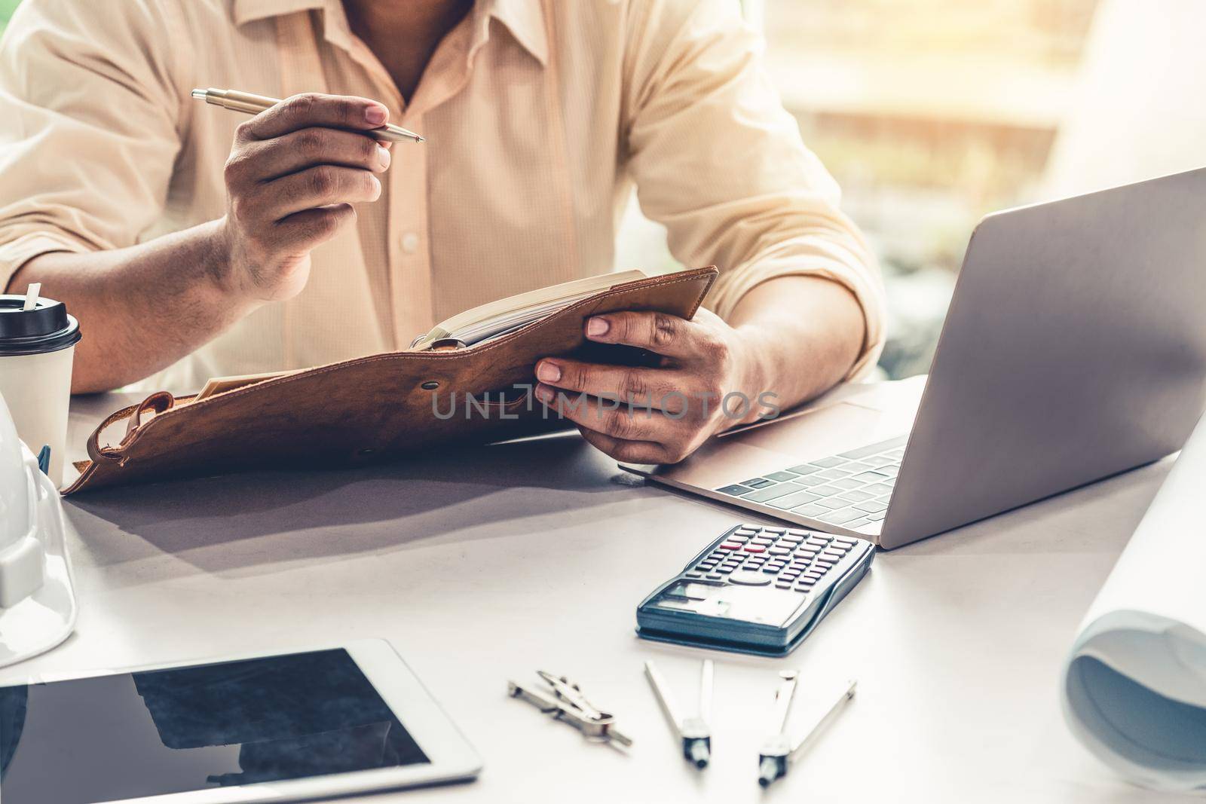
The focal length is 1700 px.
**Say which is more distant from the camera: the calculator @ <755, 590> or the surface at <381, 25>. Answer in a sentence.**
Of the calculator @ <755, 590> and the surface at <381, 25>, the one sitting further away is the surface at <381, 25>.

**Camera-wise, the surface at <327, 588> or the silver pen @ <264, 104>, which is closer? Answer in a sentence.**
When the surface at <327, 588> and the silver pen @ <264, 104> are compared by distance to the camera, the closer is the surface at <327, 588>.

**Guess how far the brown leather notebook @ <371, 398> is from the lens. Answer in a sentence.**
Measured from the camera, the brown leather notebook @ <371, 398> is 918 millimeters away.

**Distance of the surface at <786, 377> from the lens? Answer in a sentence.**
The surface at <786, 377> is at a depth of 1078 millimeters.

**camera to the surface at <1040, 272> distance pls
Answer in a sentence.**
The camera sees the surface at <1040, 272> at a depth of 849 millimeters.

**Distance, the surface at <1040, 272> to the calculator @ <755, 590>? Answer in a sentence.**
The distance separating the surface at <1040, 272> and the calculator @ <755, 590> is roughly 217 millimeters.

